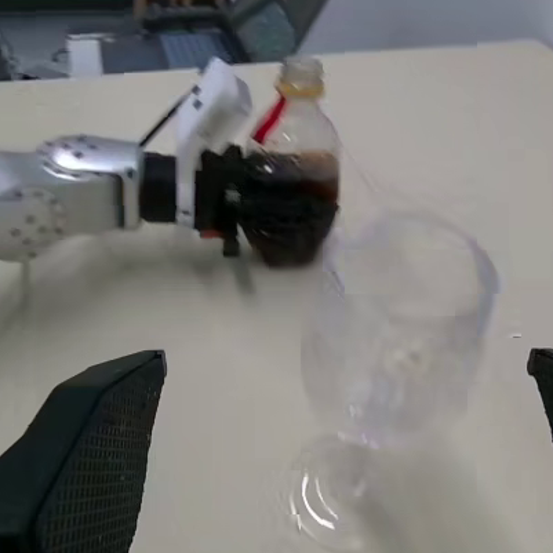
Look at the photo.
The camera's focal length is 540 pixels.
What's the physical length of the bottle? Tell me briefly. The span of the bottle along its longest direction is 153 mm.
I'm curious how wide the bottle is. Tell me briefly. To grasp the bottle, the gripper must open about 69 mm.
Camera distance of the bottle? Tell me briefly. Looking through the camera, the bottle is about 382 mm away.
